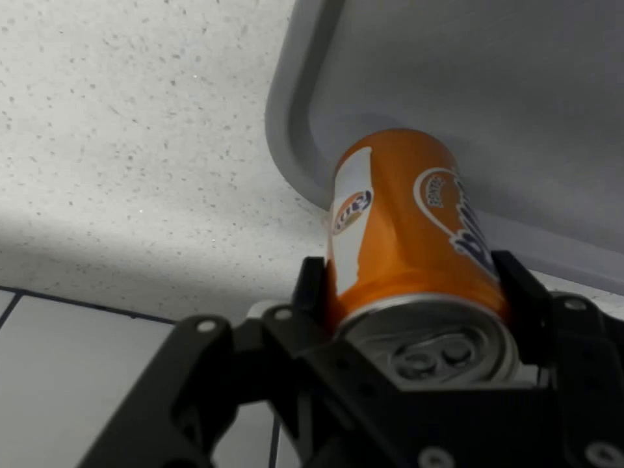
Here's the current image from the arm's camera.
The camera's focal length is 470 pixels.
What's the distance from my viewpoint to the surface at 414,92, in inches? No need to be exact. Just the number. 9
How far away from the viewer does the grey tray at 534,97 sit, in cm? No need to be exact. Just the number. 23
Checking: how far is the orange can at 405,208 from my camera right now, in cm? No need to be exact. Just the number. 15
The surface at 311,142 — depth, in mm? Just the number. 249
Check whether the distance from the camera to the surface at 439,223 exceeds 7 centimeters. Yep.
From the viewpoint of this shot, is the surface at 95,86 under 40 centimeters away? Yep.
